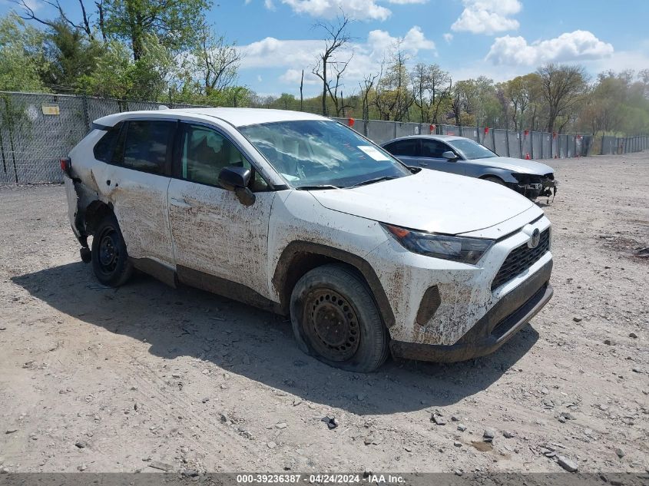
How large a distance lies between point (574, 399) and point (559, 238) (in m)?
4.96

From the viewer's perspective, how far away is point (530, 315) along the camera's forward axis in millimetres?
3791

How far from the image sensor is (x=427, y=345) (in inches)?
130

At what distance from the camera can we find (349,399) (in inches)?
133

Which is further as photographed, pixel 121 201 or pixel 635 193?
pixel 635 193

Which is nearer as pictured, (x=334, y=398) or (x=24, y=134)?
(x=334, y=398)

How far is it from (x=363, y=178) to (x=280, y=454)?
219 centimetres

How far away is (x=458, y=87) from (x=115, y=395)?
50.9m

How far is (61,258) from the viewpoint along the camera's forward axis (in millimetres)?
6637

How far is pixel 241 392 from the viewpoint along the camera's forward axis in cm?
348

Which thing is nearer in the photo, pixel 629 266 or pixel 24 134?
pixel 629 266

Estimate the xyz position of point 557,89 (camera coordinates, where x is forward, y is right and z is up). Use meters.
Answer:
(63.38, 28.52, 18.82)

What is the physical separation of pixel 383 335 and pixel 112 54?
64.1ft

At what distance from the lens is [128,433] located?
3049mm

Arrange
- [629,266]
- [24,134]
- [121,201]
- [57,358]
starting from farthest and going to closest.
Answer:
1. [24,134]
2. [629,266]
3. [121,201]
4. [57,358]

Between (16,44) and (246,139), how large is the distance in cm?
2326

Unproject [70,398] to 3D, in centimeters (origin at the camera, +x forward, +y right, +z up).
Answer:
(343, -168, -103)

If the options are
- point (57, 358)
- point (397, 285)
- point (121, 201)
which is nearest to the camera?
point (397, 285)

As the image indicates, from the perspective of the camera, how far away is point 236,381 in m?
3.63

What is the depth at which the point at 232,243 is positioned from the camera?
407 centimetres

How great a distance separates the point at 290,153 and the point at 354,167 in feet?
1.78

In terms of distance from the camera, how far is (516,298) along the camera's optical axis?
139 inches

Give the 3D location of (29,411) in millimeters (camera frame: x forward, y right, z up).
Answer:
(3283, -1872, -1068)
